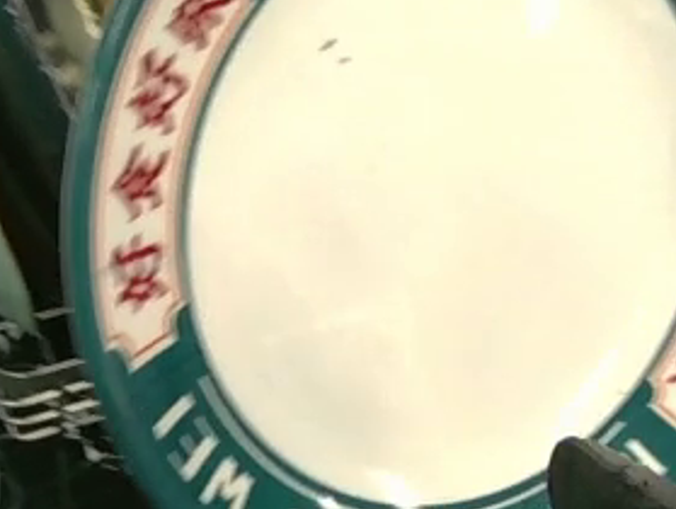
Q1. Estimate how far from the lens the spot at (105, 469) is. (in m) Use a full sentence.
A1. In camera coordinates, the spot at (105, 469) has a depth of 0.446 meters.

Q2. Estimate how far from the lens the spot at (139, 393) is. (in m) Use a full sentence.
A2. In camera coordinates, the spot at (139, 393) has a depth of 0.186 meters.

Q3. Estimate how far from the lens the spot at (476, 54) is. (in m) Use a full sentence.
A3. In camera coordinates, the spot at (476, 54) has a depth of 0.229 meters.

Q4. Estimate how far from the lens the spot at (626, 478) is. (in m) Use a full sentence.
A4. In camera coordinates, the spot at (626, 478) has a depth of 0.122 meters.

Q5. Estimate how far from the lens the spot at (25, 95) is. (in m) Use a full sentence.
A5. In camera coordinates, the spot at (25, 95) has a depth of 0.340 meters.

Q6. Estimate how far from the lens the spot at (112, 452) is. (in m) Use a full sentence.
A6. In camera coordinates, the spot at (112, 452) has a depth of 0.452 meters.

